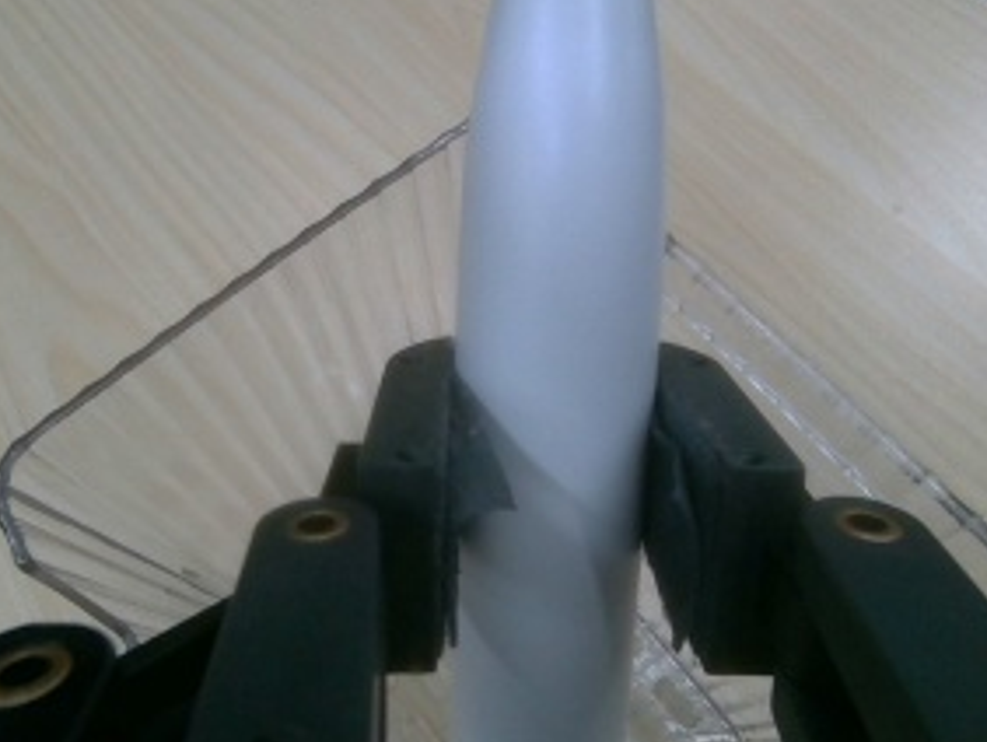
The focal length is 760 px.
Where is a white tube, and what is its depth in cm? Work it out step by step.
Pixel: (561, 218)
Endpoints: (456, 344), (655, 355)
Apparent span = √((655 − 456)² + (355 − 344)²) = 199 px
Real span ≈ 2.3 cm
Distance from the camera = focal length × real span / apparent span = 760 × 2.3 / 199 = 8.8 cm
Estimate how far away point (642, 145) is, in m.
0.084
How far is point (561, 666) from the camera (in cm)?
9.3
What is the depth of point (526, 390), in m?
0.086
